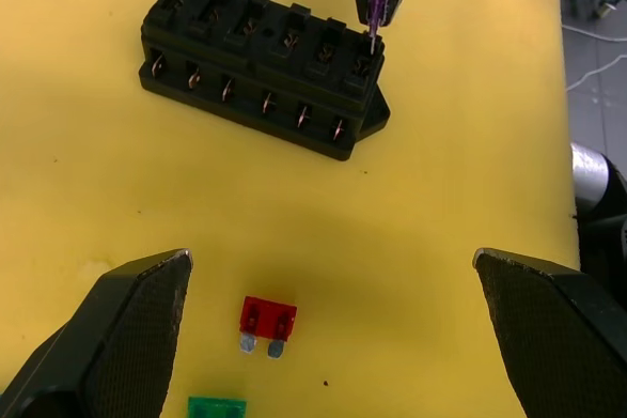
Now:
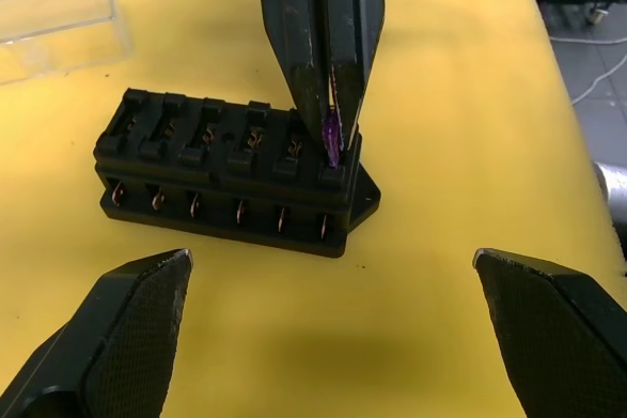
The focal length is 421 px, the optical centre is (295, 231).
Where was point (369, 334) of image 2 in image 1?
[362, 225]
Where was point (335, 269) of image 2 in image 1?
[341, 171]
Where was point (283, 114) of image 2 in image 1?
[320, 22]
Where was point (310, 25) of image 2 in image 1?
out of view
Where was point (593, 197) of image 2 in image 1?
[563, 152]
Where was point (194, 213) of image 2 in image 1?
[226, 97]
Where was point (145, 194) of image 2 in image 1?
[184, 71]
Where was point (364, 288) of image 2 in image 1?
[363, 189]
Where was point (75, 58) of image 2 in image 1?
out of view
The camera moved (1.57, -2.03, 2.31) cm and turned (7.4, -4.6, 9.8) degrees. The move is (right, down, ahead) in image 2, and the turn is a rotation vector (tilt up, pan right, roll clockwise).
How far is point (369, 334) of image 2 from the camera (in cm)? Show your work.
In image 1: (362, 225)
Lens distortion: small
With the camera's turn undone = (362, 225) rotated by (-7.4, 4.6, -9.8) degrees = (400, 265)
Disparity in y = 265 - 334 = -69 px
Pixels from centre = 265 - 231 = 34 px
Depth = (focal length * move down - pixels from centre * move ahead) / disparity = (421 * (-2.03) - 34 * 2.31) / (-69) = (-854.63 - 78.54) / (-69) = -933.17 / (-69) = 13.5 cm
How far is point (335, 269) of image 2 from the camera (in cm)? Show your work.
In image 1: (341, 171)
Lens distortion: small
With the camera's turn undone = (341, 171) rotated by (-7.4, 4.6, -9.8) degrees = (368, 215)
Disparity in y = 215 - 269 = -54 px
Pixels from centre = 215 - 231 = -16 px
Depth = (focal length * move down - pixels from centre * move ahead) / disparity = (421 * (-2.03) - (-16) * 2.31) / (-54) = (-854.63 - (-36.96)) / (-54) = -817.67 / (-54) = 15.1 cm
